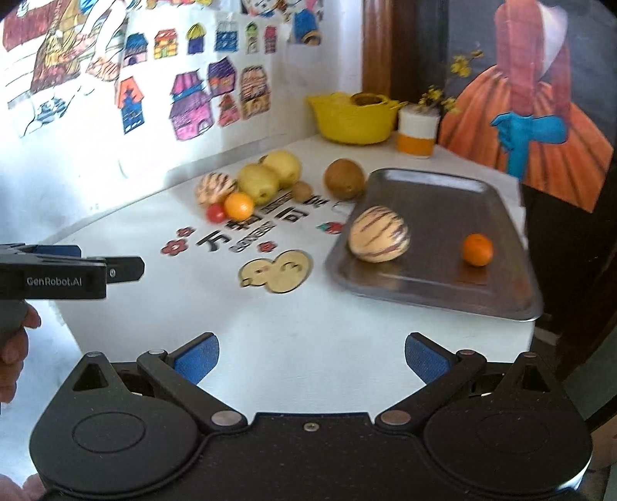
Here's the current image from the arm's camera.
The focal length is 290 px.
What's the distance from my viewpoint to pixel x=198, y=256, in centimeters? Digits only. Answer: 28.3
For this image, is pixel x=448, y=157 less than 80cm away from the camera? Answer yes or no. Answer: yes
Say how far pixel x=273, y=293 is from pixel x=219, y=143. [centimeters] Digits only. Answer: 32.5
